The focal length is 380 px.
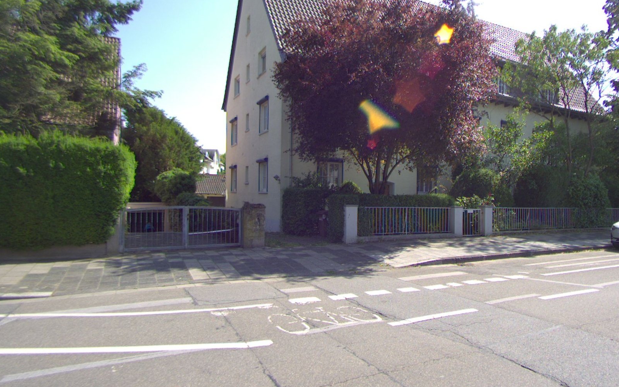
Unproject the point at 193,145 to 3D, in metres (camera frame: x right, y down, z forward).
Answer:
(-9.53, -3.79, 32.18)

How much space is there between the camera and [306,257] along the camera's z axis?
892cm

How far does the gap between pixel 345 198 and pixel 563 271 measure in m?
6.21

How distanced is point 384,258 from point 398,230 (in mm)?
3873

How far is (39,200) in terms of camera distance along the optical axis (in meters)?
8.41

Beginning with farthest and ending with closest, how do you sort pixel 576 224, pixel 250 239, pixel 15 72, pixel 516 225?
pixel 576 224, pixel 516 225, pixel 15 72, pixel 250 239

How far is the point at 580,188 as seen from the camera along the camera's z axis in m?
17.0

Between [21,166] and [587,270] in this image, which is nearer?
[587,270]

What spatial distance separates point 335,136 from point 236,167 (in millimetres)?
12634

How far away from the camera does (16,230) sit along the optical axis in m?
8.34

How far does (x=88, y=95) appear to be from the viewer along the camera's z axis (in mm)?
14557

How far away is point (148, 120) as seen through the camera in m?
28.8

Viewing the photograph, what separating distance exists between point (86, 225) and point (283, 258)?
4.47 m

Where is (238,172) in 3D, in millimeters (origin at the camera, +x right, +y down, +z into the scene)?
(-4323, -1223, 23754)

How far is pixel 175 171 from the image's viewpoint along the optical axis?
23401mm

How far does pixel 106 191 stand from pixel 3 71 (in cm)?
882

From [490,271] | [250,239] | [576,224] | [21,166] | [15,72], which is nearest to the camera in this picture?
[490,271]

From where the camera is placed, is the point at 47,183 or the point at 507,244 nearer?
the point at 47,183

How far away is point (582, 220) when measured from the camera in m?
17.3

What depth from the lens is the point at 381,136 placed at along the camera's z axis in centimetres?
1147

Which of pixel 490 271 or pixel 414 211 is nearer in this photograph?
pixel 490 271

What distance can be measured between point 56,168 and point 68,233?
1382 millimetres

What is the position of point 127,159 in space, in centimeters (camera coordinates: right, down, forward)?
(-442, -81, 962)
